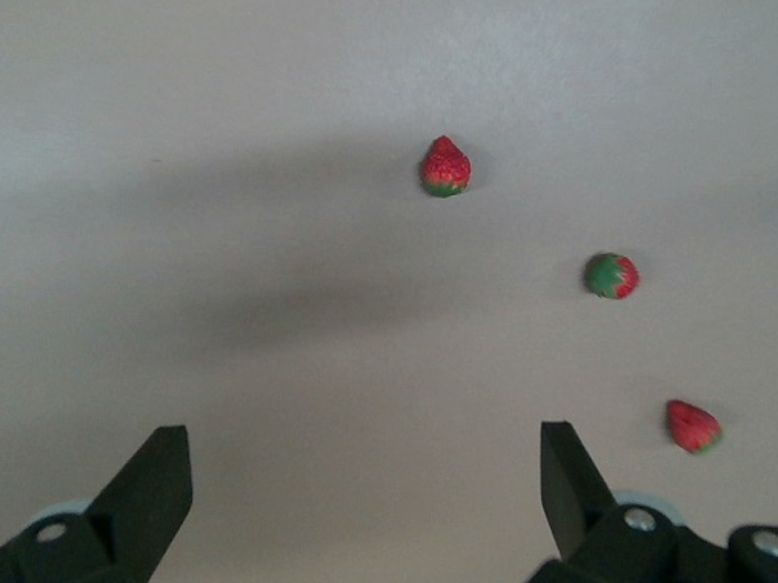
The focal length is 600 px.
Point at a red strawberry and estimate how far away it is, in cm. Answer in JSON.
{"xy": [694, 428], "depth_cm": 41.9}
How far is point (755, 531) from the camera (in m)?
0.099
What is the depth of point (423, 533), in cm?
45.3
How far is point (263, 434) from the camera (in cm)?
43.9
